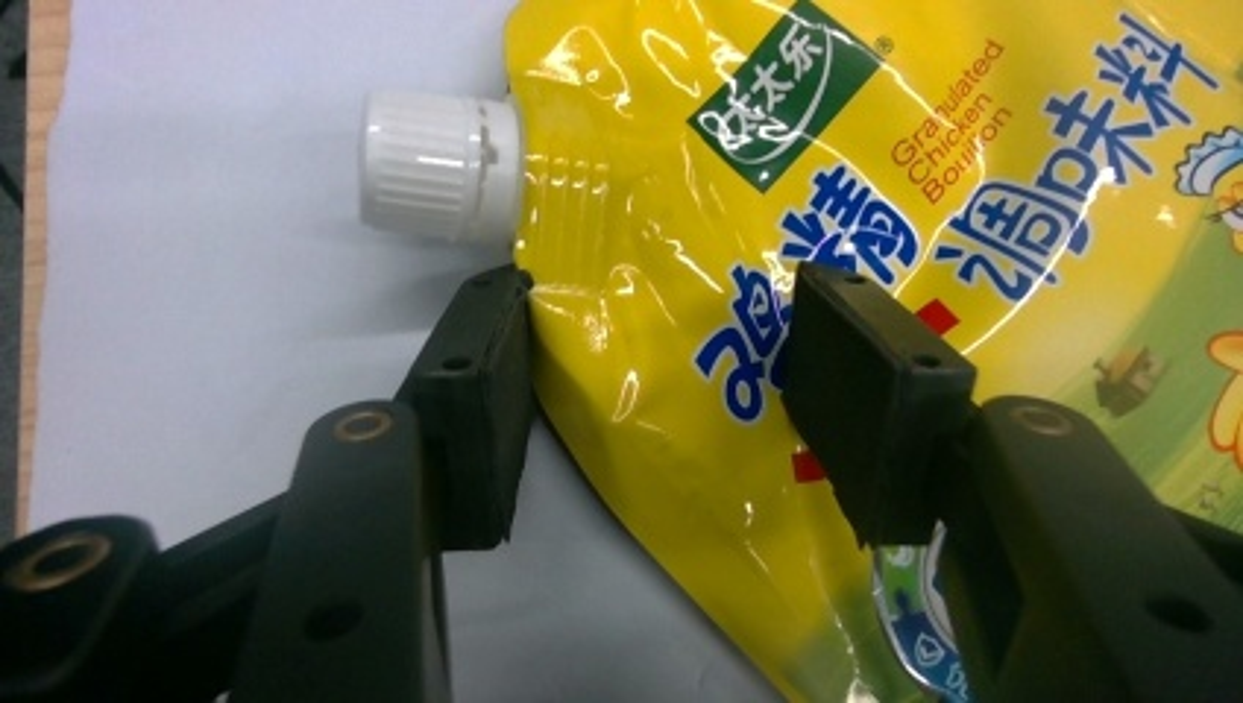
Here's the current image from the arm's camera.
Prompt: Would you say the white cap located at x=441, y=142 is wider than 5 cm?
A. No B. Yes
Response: A

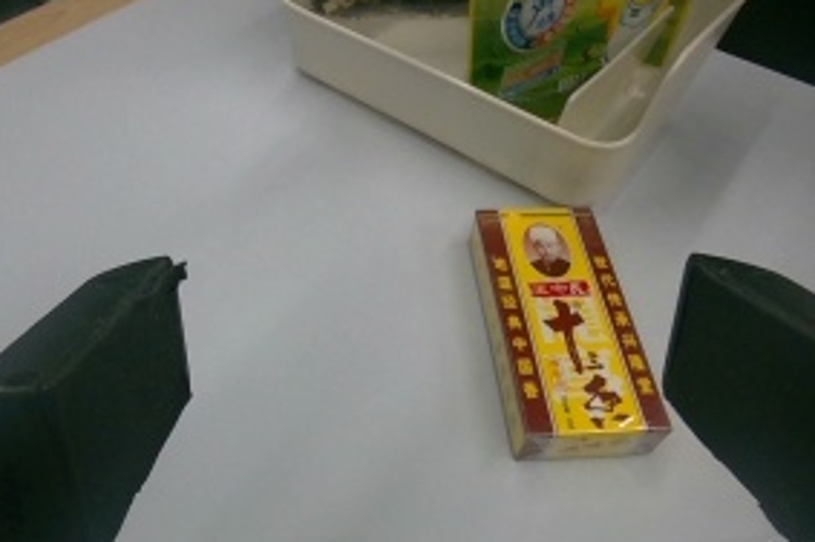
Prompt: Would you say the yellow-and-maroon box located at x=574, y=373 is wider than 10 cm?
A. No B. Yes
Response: A

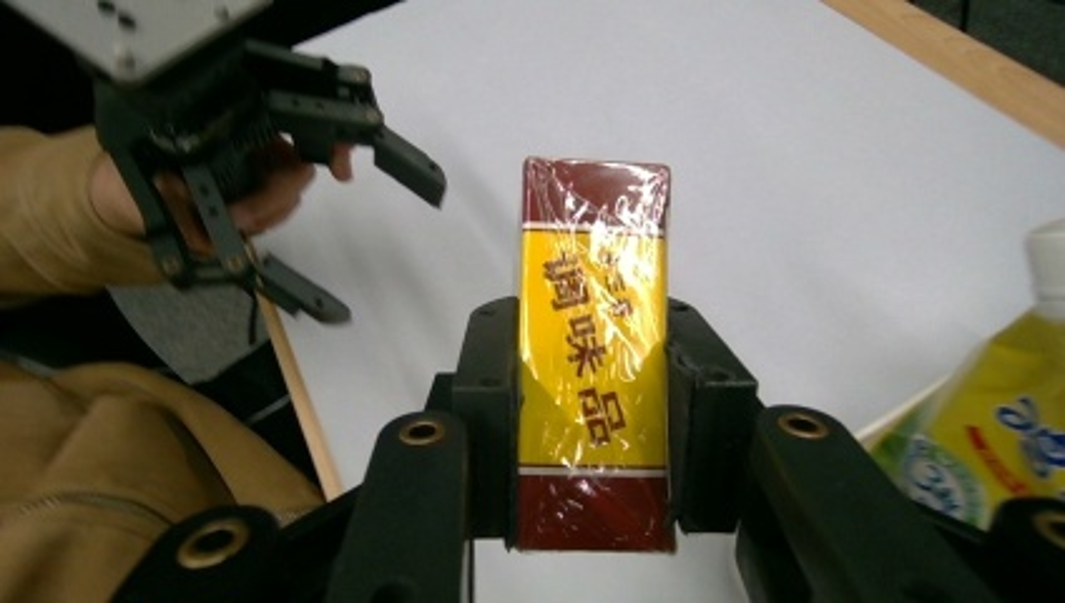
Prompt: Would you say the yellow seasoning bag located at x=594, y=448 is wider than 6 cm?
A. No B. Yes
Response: A

